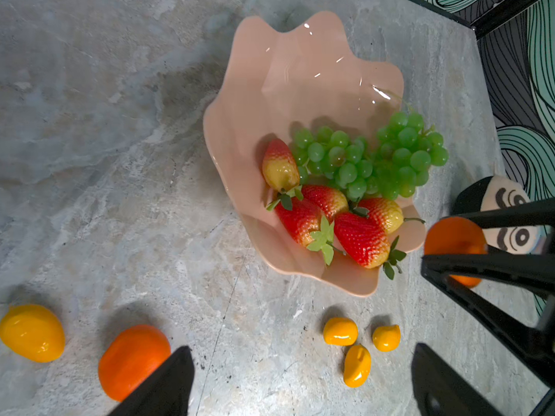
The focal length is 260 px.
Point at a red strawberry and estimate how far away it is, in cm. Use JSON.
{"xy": [323, 195], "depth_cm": 26.2}
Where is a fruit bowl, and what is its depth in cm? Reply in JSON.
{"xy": [297, 82], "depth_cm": 28.4}
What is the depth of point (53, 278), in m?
0.180
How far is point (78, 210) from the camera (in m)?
0.192
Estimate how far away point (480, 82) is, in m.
0.542
